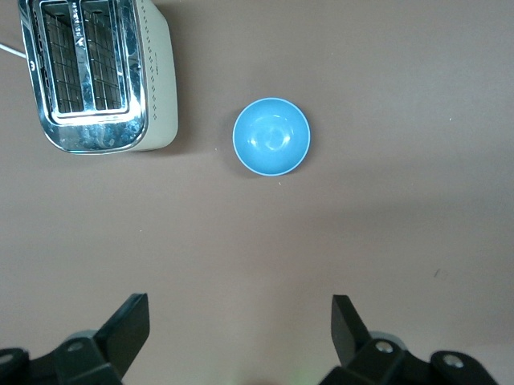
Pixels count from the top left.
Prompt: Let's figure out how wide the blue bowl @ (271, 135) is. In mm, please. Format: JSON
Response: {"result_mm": 137}

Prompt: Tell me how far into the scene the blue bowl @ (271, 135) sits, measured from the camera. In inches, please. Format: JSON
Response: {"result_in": 22.8}

